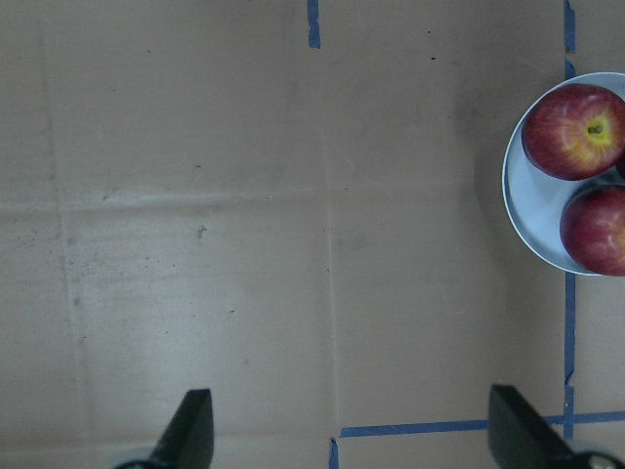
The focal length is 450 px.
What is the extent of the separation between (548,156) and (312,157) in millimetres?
200

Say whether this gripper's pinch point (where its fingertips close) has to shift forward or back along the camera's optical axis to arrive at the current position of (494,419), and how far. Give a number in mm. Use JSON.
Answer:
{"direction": "back", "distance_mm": 19}

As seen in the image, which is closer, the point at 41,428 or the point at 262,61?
the point at 262,61

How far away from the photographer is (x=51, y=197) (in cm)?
42.0

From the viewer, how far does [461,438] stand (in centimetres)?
44.9

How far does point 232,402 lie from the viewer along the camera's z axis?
44.2 cm

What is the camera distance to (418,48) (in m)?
0.413

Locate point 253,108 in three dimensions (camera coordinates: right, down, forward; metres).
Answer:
(-0.060, -0.113, 0.416)

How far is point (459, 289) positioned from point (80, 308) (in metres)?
0.364

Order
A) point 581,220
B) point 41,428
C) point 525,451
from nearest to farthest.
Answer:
point 525,451 → point 581,220 → point 41,428

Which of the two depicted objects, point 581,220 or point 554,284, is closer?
point 581,220

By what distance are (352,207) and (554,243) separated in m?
0.192

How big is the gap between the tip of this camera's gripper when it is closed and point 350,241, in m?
0.275

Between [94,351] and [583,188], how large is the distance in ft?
1.605

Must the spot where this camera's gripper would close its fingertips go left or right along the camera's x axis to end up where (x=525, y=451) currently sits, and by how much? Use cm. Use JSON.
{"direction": "right", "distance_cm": 4.4}

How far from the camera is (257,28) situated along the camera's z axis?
410 millimetres

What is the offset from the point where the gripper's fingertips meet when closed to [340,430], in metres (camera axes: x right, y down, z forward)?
(0.011, 0.137, 0.287)

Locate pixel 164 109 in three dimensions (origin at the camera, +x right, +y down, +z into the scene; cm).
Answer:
(-14.2, -11.2, 41.5)

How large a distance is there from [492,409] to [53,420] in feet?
1.487

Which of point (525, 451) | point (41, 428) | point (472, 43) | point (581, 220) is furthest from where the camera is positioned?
point (41, 428)

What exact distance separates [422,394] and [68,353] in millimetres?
346

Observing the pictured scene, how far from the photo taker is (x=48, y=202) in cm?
42.1

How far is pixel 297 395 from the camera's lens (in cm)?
44.2

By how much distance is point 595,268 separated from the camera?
38.8 centimetres

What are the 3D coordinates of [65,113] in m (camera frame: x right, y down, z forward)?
(-0.232, -0.108, 0.414)

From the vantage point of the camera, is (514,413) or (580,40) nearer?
(514,413)

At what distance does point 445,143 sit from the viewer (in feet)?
1.382
